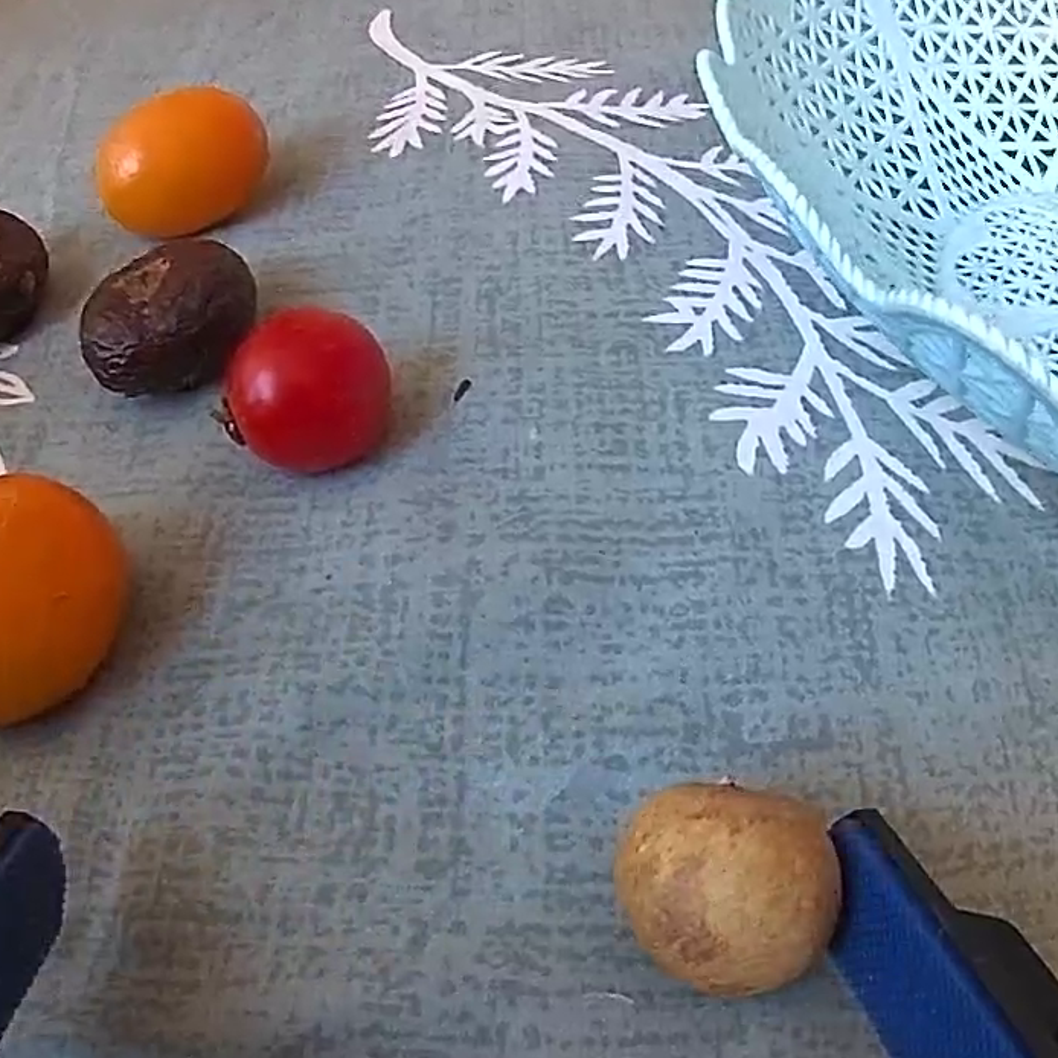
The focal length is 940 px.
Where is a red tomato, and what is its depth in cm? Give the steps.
Location: (308, 375)
Edges: (224, 390), (391, 390)
Size in the image = 391 - 224 = 167 px
Physical size ≈ 2.9 cm
Depth = focal length × physical size / size in the image = 940 × 2.9 / 167 = 16.3 cm
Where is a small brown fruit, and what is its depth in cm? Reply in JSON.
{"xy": [724, 878], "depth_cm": 9.8}
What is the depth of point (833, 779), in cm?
12.3
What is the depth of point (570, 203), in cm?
21.5
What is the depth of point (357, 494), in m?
0.165
